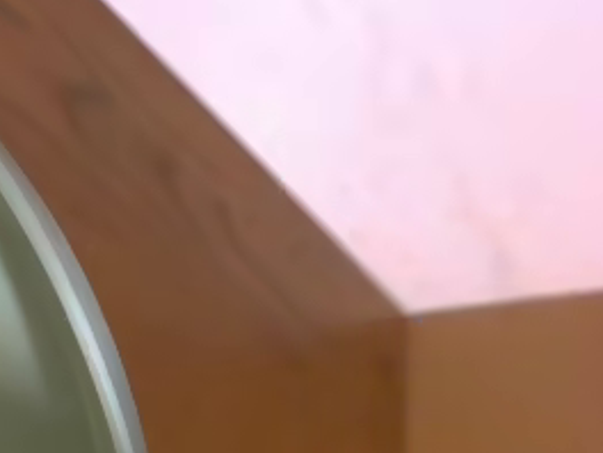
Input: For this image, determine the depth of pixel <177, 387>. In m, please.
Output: 0.481 m.
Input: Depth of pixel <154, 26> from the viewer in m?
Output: 0.517 m.
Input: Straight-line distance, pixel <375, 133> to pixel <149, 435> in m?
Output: 0.303 m.
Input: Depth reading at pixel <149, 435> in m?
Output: 0.447 m.
